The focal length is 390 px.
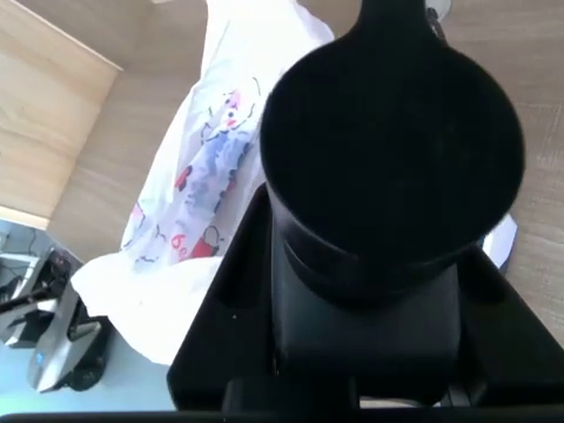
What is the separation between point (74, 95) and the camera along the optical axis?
68.0 centimetres

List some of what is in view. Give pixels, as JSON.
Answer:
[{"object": "bag", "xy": [210, 176]}]

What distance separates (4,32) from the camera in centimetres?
59.4

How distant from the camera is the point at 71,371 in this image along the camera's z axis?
1692 millimetres

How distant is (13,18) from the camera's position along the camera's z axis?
1.951 feet

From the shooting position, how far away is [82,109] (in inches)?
27.31

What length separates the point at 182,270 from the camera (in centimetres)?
31.3

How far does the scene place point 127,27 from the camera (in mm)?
689
